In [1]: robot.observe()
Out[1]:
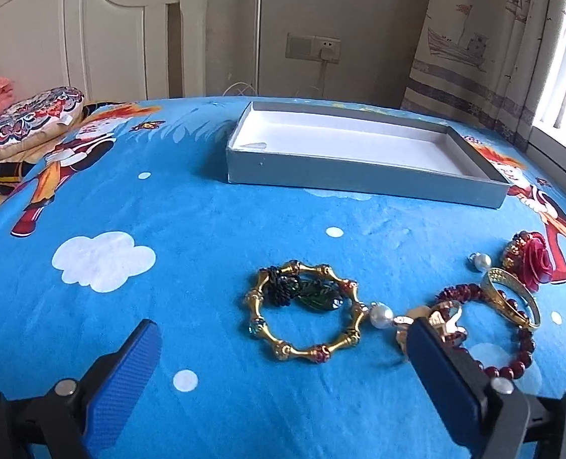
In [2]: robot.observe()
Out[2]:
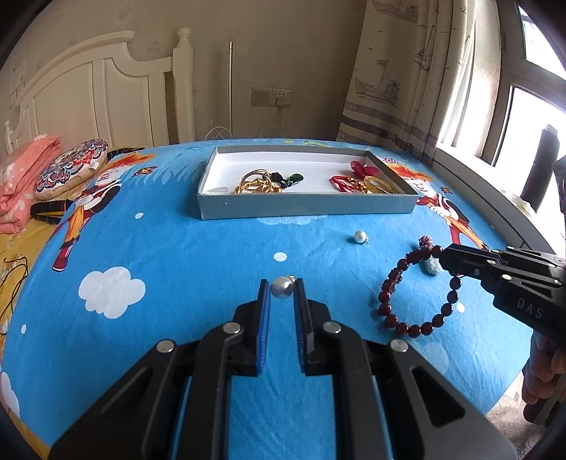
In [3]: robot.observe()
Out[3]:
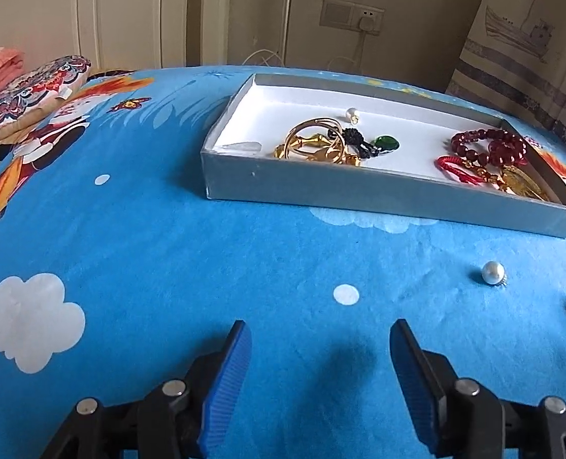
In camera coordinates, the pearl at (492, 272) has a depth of 5.9 inches.
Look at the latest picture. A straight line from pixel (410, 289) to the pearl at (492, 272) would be 2.1 inches long.
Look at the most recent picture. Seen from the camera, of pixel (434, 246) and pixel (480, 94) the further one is pixel (480, 94).
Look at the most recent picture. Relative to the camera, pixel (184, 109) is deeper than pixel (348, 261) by 5.1 inches.
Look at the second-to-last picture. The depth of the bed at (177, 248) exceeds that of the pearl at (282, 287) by 3.6 inches.
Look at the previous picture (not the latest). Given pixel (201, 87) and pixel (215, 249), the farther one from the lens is pixel (201, 87).
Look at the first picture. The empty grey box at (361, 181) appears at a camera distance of 10.8 inches.
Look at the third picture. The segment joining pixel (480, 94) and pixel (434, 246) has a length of 23.7 inches.
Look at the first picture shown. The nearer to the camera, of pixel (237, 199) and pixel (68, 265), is pixel (68, 265).
